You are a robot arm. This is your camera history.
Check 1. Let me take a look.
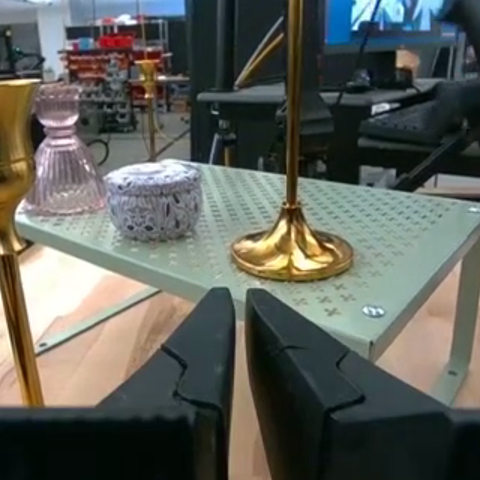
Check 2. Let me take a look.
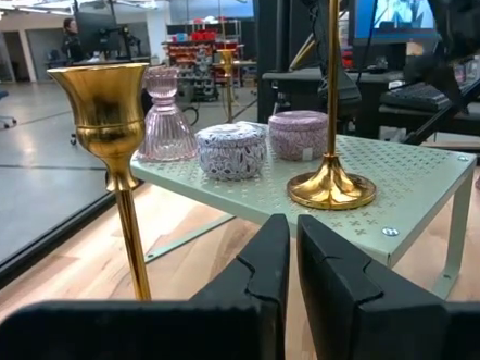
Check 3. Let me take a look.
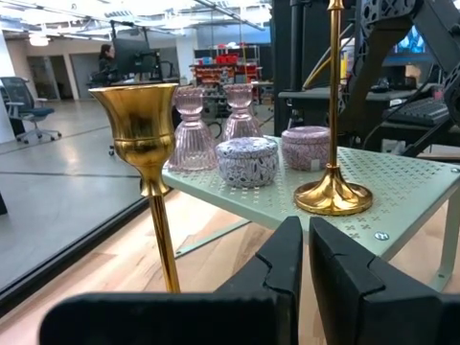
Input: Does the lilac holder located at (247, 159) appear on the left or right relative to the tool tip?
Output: left
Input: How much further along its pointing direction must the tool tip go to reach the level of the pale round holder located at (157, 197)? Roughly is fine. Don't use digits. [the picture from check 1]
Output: nineteen centimetres
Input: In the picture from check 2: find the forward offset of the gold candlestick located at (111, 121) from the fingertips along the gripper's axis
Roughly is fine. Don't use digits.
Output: three centimetres
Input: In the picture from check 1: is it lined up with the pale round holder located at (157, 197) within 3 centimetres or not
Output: no
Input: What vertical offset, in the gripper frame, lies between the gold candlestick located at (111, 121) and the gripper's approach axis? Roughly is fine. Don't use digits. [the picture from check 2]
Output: up: three centimetres
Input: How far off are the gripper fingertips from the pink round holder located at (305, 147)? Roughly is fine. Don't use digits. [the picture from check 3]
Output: twenty-four centimetres
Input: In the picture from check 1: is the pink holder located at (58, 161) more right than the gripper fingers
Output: no
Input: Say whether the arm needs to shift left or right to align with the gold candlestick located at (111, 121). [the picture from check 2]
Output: left
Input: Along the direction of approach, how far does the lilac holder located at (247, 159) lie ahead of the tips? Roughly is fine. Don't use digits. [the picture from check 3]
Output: nineteen centimetres
